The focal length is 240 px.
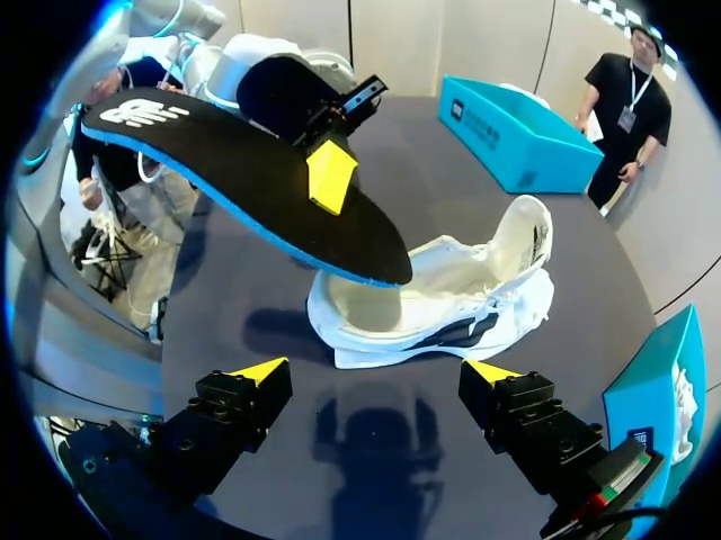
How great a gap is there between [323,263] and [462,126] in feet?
1.858

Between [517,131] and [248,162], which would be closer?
[248,162]

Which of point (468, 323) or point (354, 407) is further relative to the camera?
point (354, 407)

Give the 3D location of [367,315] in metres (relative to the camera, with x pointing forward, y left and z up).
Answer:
(0.245, 0.009, -0.040)

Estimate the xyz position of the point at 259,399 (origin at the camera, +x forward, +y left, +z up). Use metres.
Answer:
(0.076, 0.046, -0.048)

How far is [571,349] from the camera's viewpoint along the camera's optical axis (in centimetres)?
24.5

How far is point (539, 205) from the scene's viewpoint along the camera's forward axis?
135mm

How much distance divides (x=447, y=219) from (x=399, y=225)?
3.15 inches

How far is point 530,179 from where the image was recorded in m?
0.367

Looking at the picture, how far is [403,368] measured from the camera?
0.812 ft

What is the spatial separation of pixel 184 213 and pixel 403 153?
1.617 feet

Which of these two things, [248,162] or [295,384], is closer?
[248,162]

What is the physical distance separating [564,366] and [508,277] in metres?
0.193

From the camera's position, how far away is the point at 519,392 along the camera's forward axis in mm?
67

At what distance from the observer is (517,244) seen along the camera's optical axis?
6.61 inches

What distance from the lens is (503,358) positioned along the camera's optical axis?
0.248 meters

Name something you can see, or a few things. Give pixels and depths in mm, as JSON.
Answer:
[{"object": "insole", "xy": [248, 181], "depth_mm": 83}]

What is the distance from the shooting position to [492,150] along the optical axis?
39.5cm
